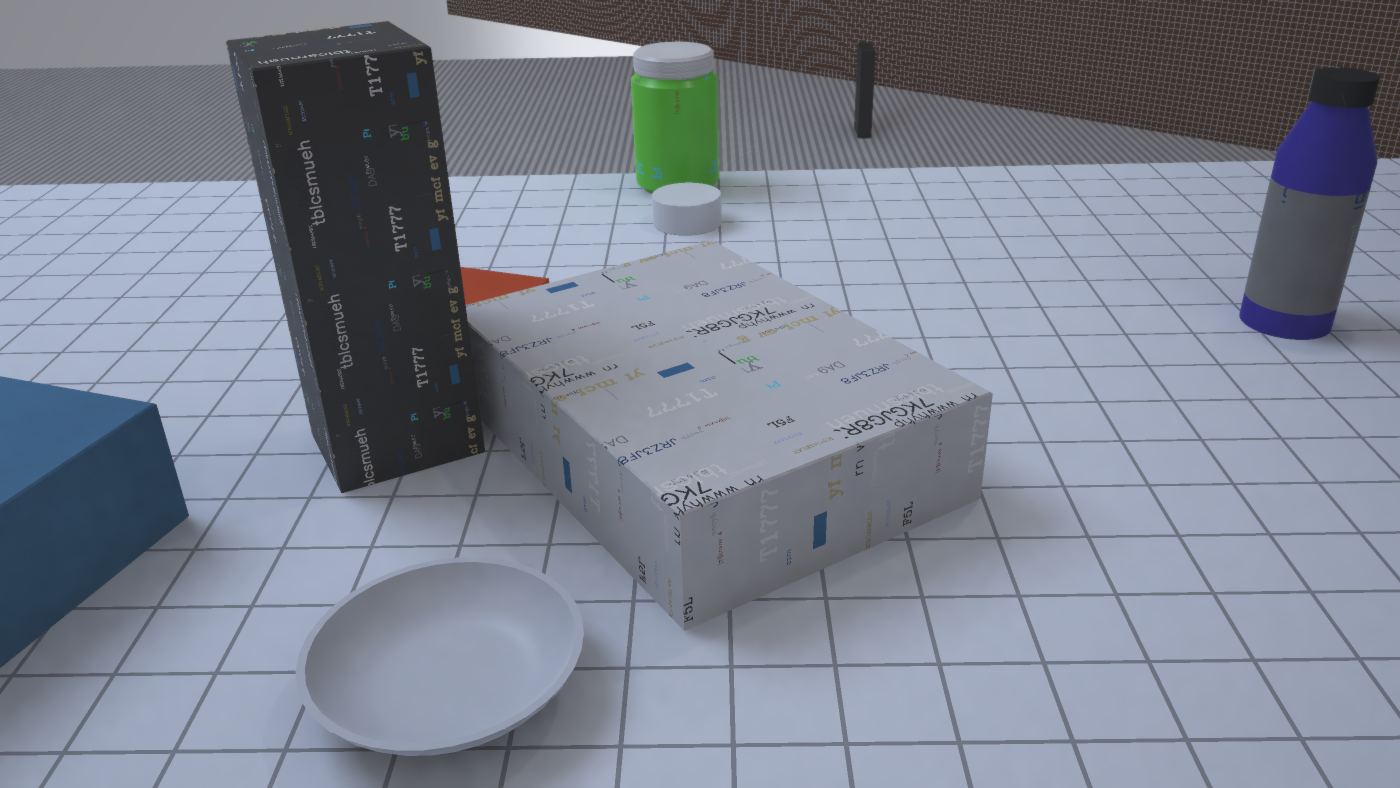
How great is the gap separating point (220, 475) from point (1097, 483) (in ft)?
1.319

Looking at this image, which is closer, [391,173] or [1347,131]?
[391,173]

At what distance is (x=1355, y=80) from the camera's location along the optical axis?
1.875 feet

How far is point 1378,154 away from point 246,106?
384.8 centimetres

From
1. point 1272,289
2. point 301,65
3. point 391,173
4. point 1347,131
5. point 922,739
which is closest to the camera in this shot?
point 922,739

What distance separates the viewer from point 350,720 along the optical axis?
383 mm

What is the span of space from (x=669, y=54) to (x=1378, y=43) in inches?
133.30

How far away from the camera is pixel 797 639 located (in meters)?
0.426

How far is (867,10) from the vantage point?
442.9 centimetres

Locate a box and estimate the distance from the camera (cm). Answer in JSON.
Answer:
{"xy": [363, 244], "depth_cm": 47.3}

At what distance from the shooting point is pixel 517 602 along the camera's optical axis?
431mm

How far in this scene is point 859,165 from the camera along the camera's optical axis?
3.662 m

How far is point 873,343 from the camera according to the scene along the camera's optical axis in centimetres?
51.7

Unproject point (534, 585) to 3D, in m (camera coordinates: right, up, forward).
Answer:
(-0.062, -0.072, 0.430)

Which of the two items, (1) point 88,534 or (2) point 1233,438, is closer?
(1) point 88,534

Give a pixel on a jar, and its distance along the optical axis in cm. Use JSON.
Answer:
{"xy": [675, 115], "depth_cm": 81.8}

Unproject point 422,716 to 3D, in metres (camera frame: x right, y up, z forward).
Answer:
(-0.095, -0.110, 0.390)

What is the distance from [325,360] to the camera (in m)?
0.486

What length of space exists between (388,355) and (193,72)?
5.123m
